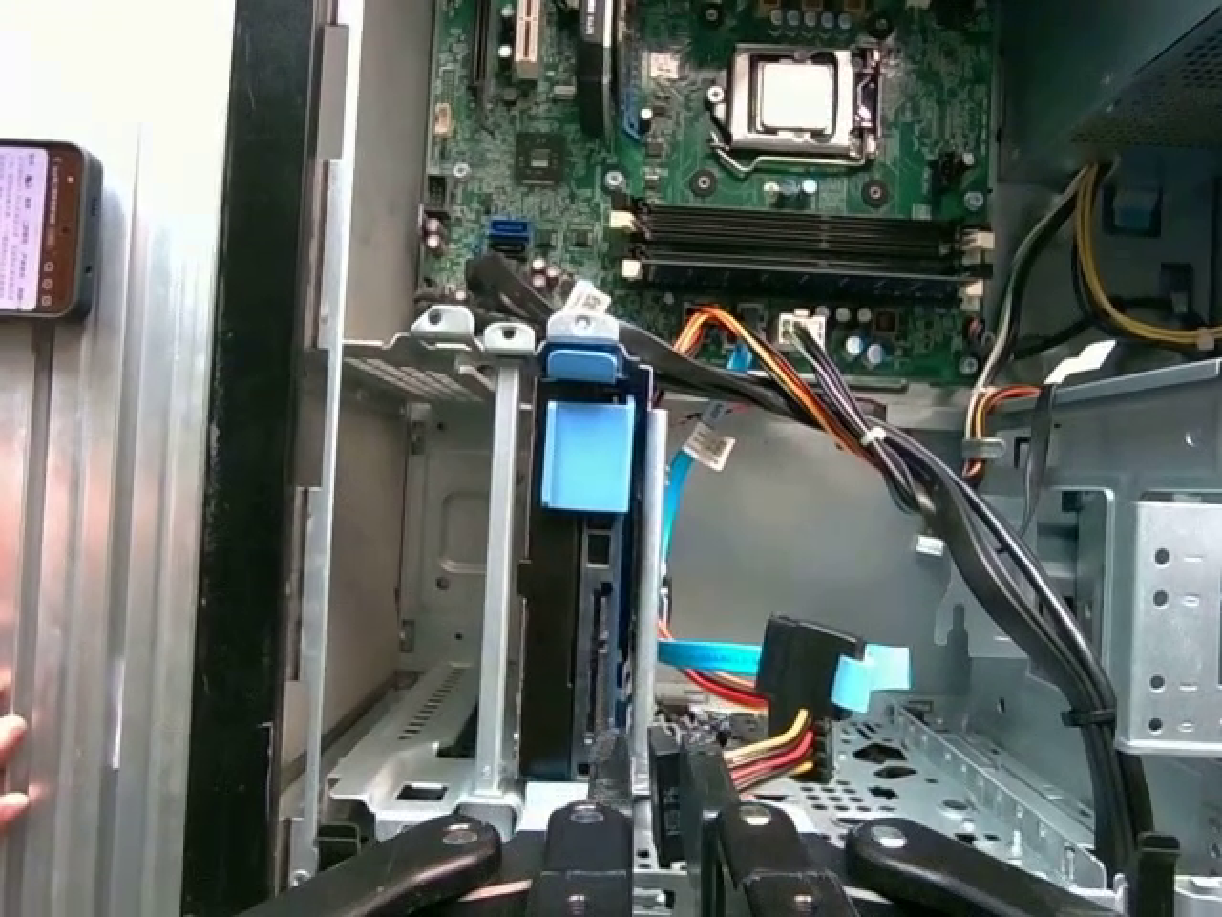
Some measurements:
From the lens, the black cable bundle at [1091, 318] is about 30.1 centimeters away.
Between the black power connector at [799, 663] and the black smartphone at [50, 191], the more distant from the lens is the black smartphone.
